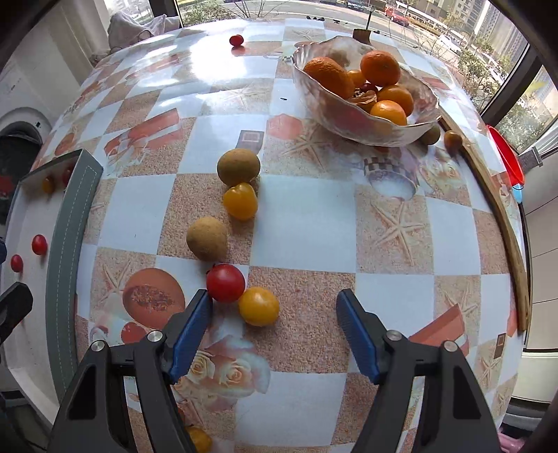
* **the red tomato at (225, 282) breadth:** 2 centimeters
